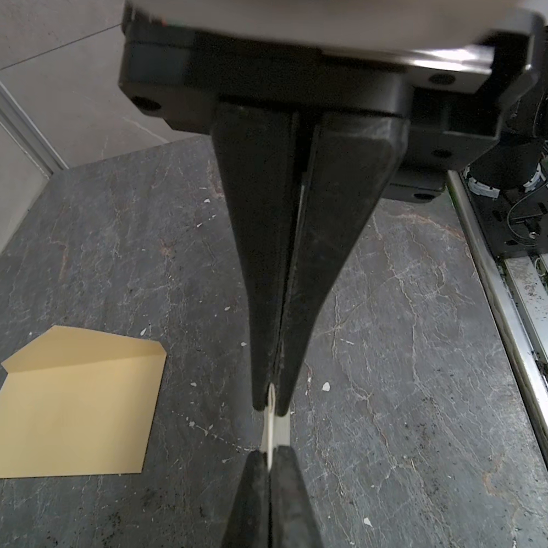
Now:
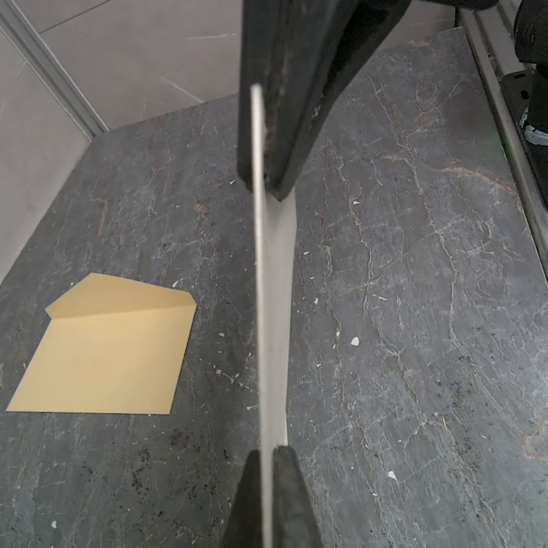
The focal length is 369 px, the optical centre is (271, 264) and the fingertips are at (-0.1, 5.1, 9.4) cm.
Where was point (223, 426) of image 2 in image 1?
[198, 482]
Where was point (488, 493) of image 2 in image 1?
[456, 532]
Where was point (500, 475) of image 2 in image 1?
[466, 514]
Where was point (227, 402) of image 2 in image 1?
[201, 456]
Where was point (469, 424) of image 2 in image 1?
[435, 464]
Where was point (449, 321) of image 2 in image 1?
[412, 363]
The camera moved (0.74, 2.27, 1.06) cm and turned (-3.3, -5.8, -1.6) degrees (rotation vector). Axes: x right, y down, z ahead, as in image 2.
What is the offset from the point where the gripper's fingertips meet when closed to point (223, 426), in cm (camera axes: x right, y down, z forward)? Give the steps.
Match in image 1: (198, 482)
Lens distortion: small, but non-square pixels can throw off triangulation
Depth ≈ 31.6 cm
Right of the camera ≈ -4.1 cm
Down from the camera ≈ 12.9 cm
From the fingertips = (right, down, depth) − fingertips = (-4.1, 12.9, 31.6) − (-0.1, 5.1, 9.4) = (-4.0, 7.8, 22.2) cm
Between the fingers? no
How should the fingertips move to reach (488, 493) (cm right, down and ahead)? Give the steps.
Match in image 1: (456, 532)
Lens distortion: small, but non-square pixels can throw off triangulation
Depth ≈ 23.0 cm
Right of the camera ≈ 13.6 cm
Down from the camera ≈ 13.4 cm
From the fingertips = (right, down, depth) − fingertips = (13.6, 13.4, 23.0) − (-0.1, 5.1, 9.4) = (13.7, 8.3, 13.6) cm
Between the fingers? no
